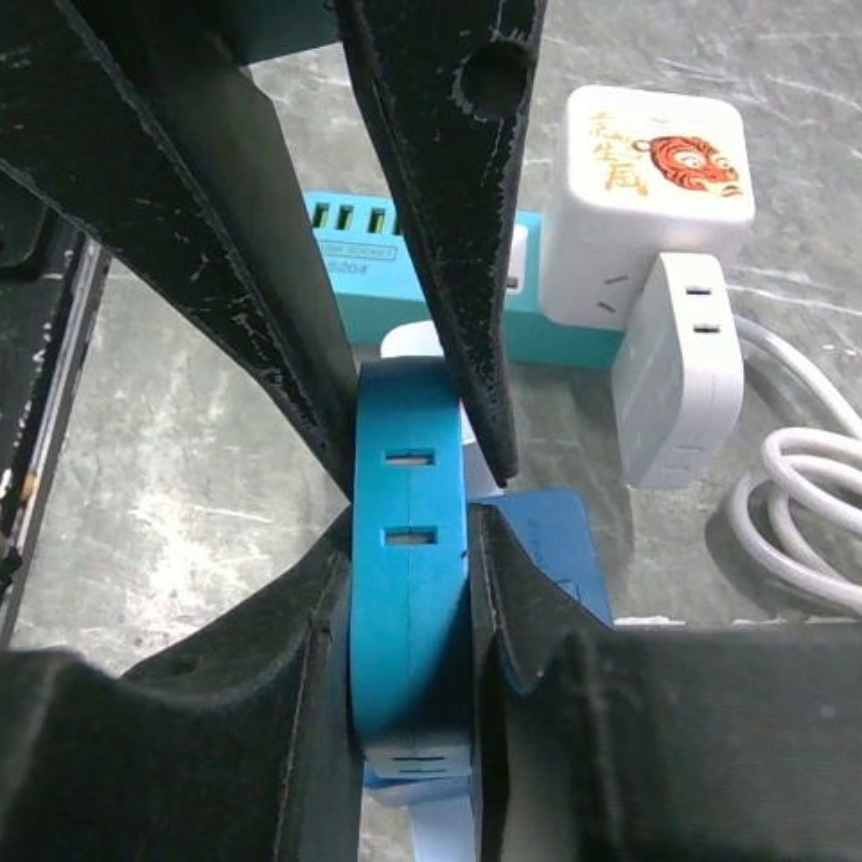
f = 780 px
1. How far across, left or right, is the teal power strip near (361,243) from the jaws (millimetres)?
left 31 mm
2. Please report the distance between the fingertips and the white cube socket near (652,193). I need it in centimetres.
around 13 cm
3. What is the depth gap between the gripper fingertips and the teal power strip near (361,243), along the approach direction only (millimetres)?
around 159 mm
